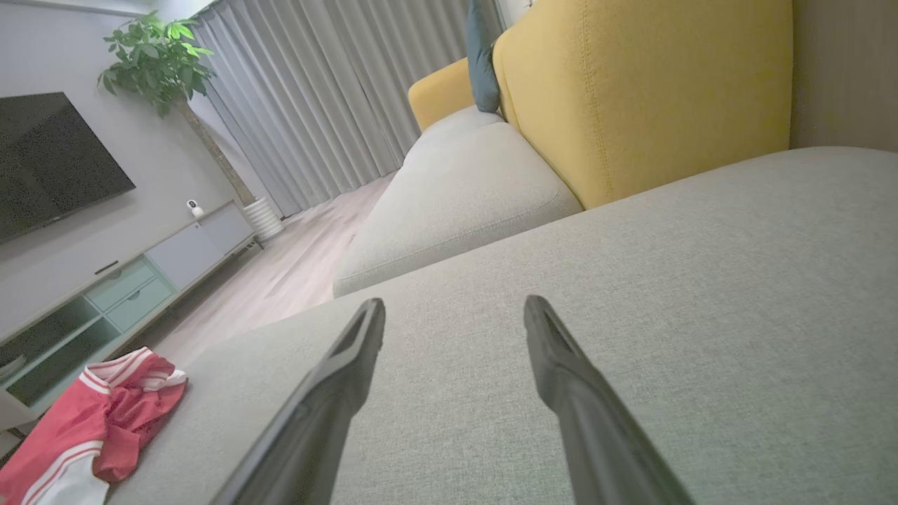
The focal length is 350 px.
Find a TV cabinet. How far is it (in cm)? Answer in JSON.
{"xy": [119, 287], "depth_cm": 195.4}
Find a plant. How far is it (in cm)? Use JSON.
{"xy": [154, 56], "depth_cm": 257.3}
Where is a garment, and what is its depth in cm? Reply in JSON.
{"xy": [98, 421], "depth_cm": 38.6}
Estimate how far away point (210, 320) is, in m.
2.053
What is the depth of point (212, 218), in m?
2.724
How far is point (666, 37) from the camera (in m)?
0.451
